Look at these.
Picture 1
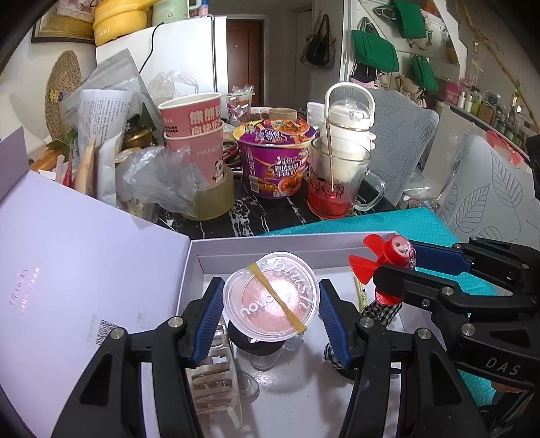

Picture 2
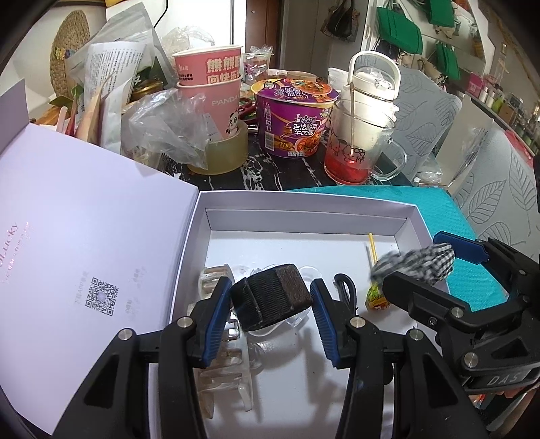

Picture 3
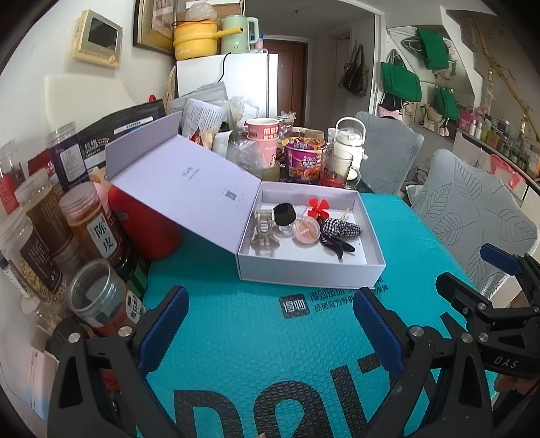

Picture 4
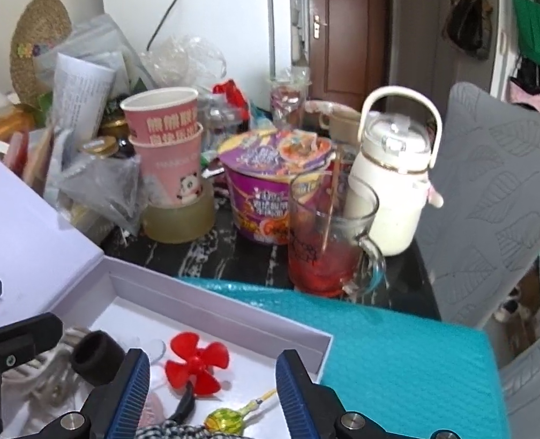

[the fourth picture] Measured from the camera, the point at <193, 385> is 222 millimetres away.
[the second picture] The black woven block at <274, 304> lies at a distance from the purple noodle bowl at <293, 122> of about 247 millimetres.
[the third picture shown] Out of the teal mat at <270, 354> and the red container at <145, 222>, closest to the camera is the teal mat.
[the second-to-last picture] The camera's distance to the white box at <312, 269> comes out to 288 millimetres.
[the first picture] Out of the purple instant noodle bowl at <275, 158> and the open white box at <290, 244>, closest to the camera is the open white box.
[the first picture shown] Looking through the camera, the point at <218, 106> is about 227 millimetres away.
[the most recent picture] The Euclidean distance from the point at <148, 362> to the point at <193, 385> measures 139 millimetres.
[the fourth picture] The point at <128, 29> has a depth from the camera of 751 millimetres.
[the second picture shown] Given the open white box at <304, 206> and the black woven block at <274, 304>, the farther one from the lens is the open white box.
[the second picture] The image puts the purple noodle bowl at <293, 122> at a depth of 258 millimetres.
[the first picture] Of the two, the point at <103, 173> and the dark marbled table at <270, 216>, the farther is the dark marbled table at <270, 216>.
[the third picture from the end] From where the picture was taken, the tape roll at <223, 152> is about 267 millimetres away.
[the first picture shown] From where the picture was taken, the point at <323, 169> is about 255 millimetres away.
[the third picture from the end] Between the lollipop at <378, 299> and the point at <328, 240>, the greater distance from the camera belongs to the point at <328, 240>.
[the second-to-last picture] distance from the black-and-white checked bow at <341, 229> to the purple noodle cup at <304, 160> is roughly 268 millimetres
